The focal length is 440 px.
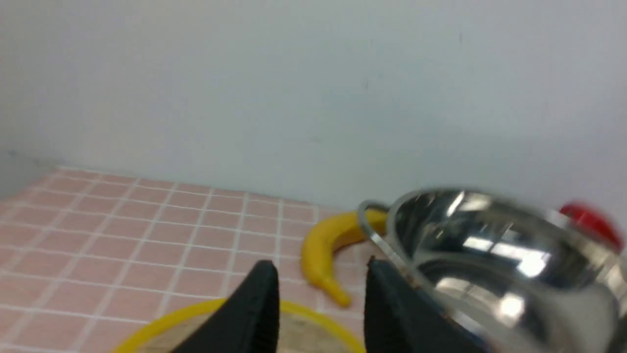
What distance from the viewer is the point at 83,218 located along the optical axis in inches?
18.18

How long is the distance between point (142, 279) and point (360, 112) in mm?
304

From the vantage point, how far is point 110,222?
0.466 metres

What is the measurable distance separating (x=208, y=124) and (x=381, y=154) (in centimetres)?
21.8

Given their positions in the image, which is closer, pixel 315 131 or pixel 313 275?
pixel 313 275

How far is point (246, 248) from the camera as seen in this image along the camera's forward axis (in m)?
0.474

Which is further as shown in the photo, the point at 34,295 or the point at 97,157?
the point at 97,157

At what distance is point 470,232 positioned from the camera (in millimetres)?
527

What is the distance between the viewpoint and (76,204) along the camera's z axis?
0.484 meters

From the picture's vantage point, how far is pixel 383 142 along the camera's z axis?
554 mm

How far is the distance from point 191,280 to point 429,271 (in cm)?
25.7

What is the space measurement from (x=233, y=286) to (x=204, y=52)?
263 millimetres

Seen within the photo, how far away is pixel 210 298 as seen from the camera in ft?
1.304

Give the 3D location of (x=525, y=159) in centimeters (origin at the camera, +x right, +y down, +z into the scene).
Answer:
(27.0, -2.9, 57.1)

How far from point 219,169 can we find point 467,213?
31.1 cm

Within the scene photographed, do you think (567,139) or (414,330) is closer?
(414,330)

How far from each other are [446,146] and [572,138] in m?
0.159

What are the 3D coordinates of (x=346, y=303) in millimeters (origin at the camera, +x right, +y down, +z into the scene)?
(30, 116, 423)

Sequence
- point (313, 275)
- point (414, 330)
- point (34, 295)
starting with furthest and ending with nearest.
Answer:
1. point (313, 275)
2. point (34, 295)
3. point (414, 330)

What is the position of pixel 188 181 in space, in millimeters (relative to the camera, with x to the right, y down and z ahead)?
(-165, 0, 574)

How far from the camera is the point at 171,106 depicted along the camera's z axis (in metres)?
0.529

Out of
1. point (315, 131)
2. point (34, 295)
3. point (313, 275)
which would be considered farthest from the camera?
point (315, 131)

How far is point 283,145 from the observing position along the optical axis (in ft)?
1.818
